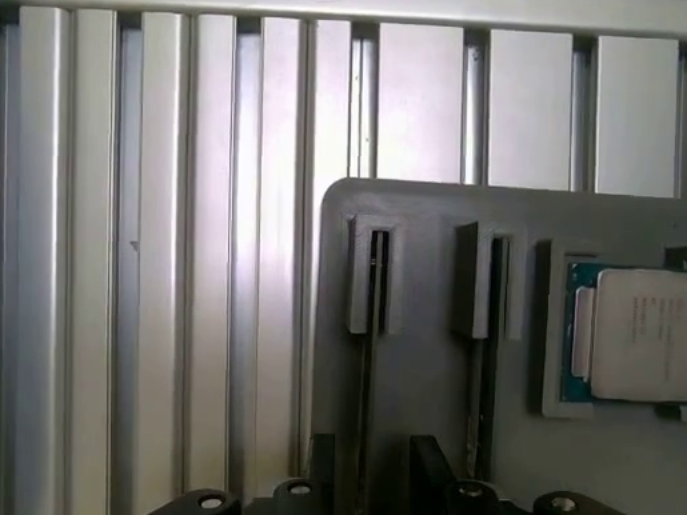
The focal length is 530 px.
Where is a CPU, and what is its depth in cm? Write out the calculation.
Position in the image: (647, 335)
Opposite edges: (640, 400), (645, 270)
Span in pixels = sqrt((645 - 640)^2 + (400 - 270)^2) = 130 px
Physical span: about 4.2 cm
Distance from the camera = focal length * physical span / span in pixels = 530 * 4.2 / 130 = 17.1 cm
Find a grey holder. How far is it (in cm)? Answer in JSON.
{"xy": [423, 230], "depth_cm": 17.7}
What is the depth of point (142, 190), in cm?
17.9
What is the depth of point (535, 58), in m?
0.186
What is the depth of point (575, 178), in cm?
18.8
